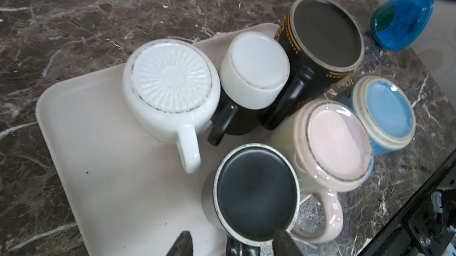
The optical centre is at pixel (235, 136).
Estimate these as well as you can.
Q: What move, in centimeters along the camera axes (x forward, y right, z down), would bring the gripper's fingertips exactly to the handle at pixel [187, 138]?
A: (7.7, -4.2, -5.1)
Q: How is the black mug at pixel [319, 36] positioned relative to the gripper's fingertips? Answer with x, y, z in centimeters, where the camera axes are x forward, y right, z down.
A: (11.7, 9.9, -16.0)
